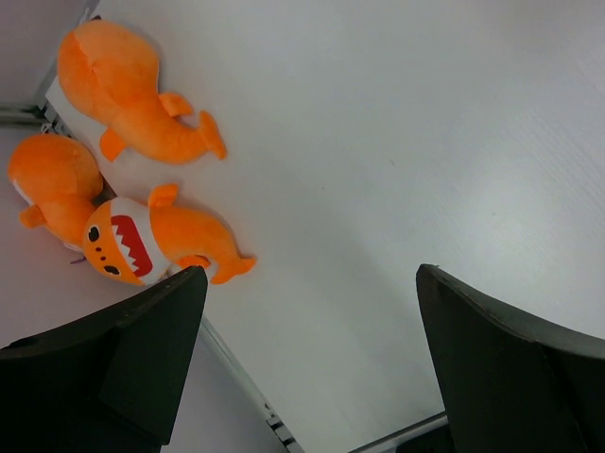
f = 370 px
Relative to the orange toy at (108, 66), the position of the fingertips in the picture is lower.
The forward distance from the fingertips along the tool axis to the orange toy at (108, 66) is 32 centimeters.
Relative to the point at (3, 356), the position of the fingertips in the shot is higher.
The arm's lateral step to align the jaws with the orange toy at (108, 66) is 23 centimeters left.
